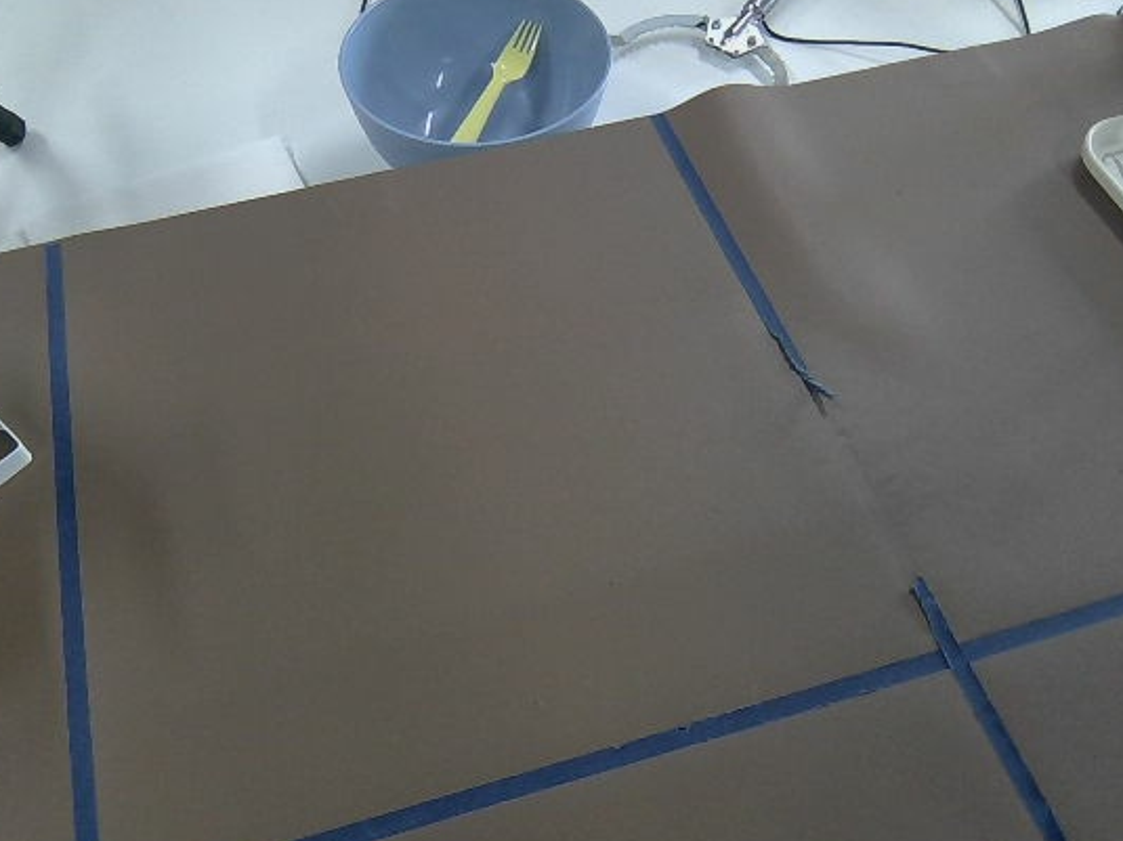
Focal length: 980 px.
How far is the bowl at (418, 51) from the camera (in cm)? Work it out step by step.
Physical size ~ 19.4 cm
Edges: (344, 87), (605, 33)
Apparent size = sqrt((605 - 344)**2 + (87 - 33)**2) = 267 px
Depth = focal length * physical size / apparent size = 980 * 19.4 / 267 = 71.2 cm
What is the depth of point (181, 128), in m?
0.801
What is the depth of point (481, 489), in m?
0.508
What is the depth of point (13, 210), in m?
0.757
